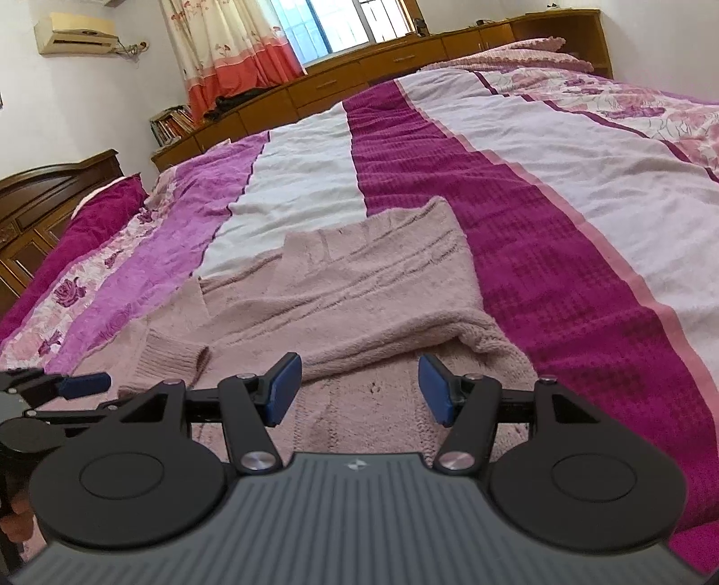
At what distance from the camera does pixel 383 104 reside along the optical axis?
879 millimetres

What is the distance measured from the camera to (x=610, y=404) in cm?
12.3

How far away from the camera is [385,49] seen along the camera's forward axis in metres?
1.949

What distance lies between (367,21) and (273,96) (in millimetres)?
1120

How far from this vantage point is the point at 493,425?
0.068 m

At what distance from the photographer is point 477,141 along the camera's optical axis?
0.467 metres

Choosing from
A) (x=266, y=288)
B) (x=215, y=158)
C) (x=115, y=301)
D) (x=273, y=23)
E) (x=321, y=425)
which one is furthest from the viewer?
(x=273, y=23)

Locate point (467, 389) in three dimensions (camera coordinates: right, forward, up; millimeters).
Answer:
(32, 92, -32)

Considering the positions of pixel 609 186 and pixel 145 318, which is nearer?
pixel 609 186

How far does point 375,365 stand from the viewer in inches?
7.92

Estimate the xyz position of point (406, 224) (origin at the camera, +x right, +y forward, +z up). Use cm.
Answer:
(4.5, 31.0, 5.2)

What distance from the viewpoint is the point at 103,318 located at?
1.577 feet

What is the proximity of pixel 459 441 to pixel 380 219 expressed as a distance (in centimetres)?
29.3

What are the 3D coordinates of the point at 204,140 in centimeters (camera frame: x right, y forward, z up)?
(-113.7, 214.5, 103.5)

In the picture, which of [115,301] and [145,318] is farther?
[115,301]

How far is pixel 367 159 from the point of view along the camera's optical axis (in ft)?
1.912

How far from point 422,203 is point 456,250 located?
128 millimetres

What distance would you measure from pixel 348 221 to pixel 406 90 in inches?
26.70

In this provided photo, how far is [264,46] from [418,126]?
2141 mm

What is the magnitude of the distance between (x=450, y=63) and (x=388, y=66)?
1.424 meters

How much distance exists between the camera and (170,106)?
226.1 centimetres

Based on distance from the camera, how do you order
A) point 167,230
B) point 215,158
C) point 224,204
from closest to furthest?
point 224,204 < point 167,230 < point 215,158

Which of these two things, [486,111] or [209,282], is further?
[486,111]
